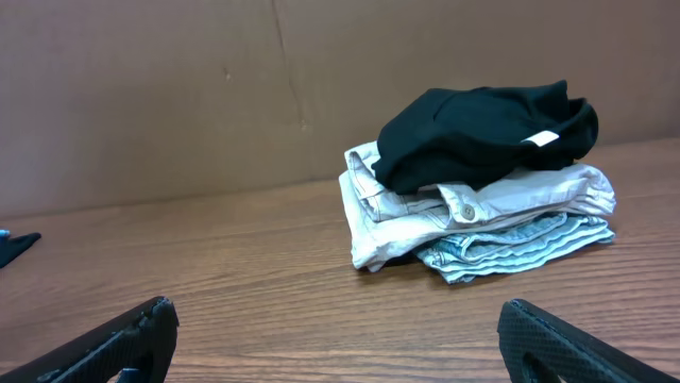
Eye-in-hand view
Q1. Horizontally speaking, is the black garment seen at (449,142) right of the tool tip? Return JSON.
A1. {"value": true}

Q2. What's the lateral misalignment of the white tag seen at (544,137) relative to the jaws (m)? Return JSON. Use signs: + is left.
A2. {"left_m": -0.195}

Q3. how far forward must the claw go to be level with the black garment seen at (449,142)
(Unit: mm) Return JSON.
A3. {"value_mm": 248}

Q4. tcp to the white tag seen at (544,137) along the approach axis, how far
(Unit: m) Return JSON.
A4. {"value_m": 0.245}

